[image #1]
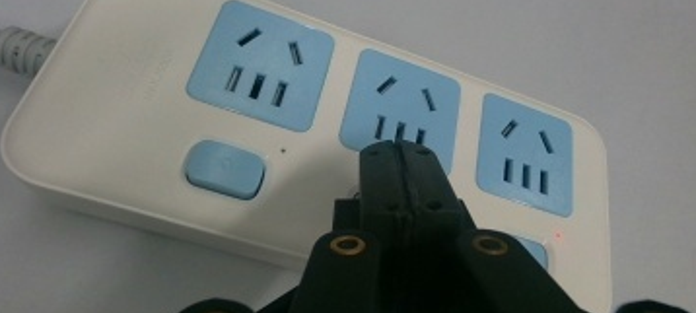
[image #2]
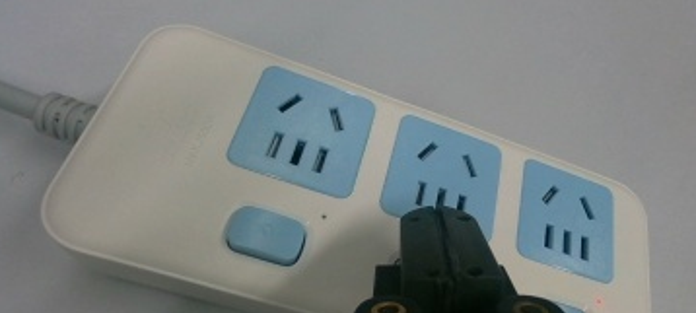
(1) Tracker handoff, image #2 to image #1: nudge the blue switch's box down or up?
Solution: up
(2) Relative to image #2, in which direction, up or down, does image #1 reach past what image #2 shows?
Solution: down
